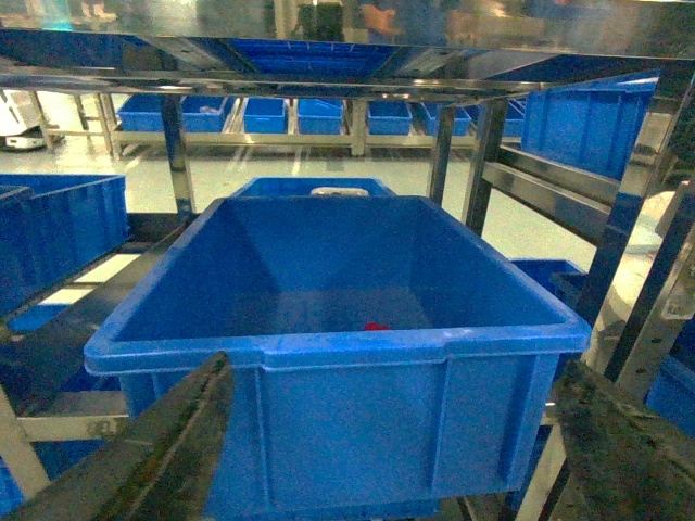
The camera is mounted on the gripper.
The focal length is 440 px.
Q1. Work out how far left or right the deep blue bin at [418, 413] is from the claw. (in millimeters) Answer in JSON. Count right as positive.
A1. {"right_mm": 35}

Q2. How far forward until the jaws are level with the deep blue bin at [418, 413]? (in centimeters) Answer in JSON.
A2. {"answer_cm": 14.8}

